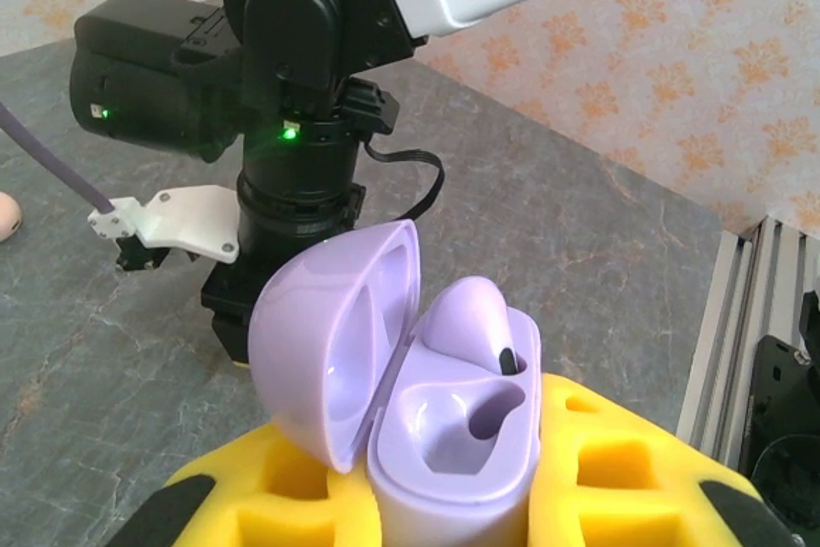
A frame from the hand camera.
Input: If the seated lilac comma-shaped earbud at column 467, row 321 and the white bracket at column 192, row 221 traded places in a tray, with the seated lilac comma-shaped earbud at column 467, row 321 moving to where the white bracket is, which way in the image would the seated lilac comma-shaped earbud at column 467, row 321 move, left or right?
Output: Left.
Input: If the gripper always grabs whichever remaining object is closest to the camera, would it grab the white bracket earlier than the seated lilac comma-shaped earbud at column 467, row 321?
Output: No.
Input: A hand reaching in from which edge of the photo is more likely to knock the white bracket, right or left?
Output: Left.
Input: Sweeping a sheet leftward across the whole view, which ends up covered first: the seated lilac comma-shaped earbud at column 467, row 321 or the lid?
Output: The seated lilac comma-shaped earbud.
